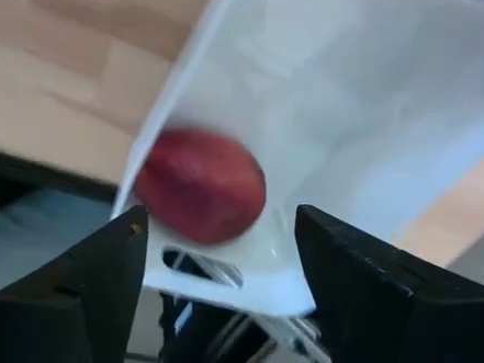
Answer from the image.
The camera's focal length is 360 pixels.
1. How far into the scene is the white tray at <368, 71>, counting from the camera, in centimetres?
21.9 cm.
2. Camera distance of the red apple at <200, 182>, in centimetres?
19.3 cm.
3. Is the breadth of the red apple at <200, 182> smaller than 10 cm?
Yep.
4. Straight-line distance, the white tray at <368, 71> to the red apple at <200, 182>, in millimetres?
126 mm.
